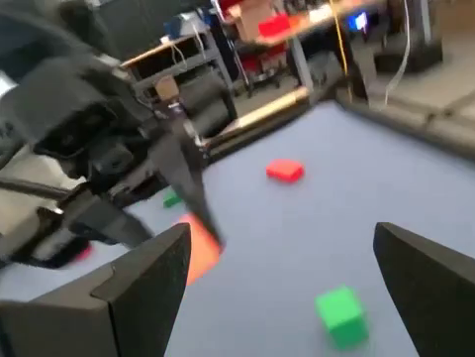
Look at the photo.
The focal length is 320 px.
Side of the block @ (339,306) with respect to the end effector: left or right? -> Right
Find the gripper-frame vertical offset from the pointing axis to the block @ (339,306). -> 12.8 centimetres down
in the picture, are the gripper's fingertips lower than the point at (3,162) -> Yes
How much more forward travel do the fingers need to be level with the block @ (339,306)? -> 10.6 centimetres
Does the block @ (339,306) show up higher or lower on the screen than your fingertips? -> Lower
